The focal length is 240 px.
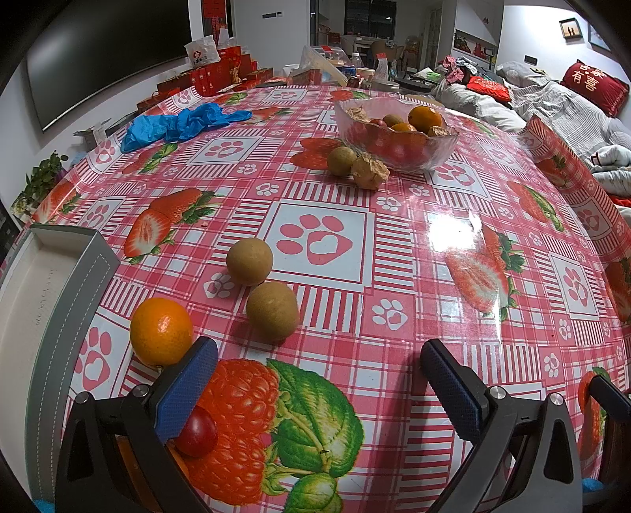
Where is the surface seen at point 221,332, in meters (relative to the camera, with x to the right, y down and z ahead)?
(-0.051, 0.033, 0.118)

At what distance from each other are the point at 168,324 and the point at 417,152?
21.8 cm

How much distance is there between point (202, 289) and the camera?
0.439 feet

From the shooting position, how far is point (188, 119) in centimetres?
28.1

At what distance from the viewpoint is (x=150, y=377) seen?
100 mm

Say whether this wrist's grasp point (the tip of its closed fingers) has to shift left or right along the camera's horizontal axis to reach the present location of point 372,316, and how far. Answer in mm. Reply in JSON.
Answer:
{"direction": "right", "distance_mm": 29}

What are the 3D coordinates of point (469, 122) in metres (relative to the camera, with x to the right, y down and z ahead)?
(0.301, -0.291, 0.347)

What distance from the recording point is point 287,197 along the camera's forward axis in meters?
0.18

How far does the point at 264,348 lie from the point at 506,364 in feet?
0.45

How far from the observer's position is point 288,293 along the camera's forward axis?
0.364 feet

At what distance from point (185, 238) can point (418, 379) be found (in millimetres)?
173

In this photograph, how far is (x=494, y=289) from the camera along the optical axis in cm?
13.3

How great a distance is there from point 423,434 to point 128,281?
203mm

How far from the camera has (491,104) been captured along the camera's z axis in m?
1.05

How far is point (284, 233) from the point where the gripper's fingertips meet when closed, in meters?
0.07

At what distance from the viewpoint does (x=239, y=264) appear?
0.12m

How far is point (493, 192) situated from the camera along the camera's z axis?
20.2 centimetres

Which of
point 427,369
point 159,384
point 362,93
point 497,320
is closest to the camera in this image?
point 159,384

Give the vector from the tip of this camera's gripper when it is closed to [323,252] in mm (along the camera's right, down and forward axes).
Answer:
(4, -45, 19)

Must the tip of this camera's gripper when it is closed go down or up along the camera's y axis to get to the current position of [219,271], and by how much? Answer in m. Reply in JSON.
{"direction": "up", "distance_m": 0.034}

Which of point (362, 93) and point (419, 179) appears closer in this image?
point (419, 179)

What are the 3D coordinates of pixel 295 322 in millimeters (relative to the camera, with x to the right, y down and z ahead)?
(-10, 24, 110)

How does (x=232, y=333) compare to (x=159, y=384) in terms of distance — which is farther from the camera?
(x=232, y=333)

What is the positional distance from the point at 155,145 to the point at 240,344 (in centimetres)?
35.7

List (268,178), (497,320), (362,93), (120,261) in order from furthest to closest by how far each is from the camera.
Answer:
(362,93) → (268,178) → (120,261) → (497,320)

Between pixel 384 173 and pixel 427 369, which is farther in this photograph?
pixel 384 173
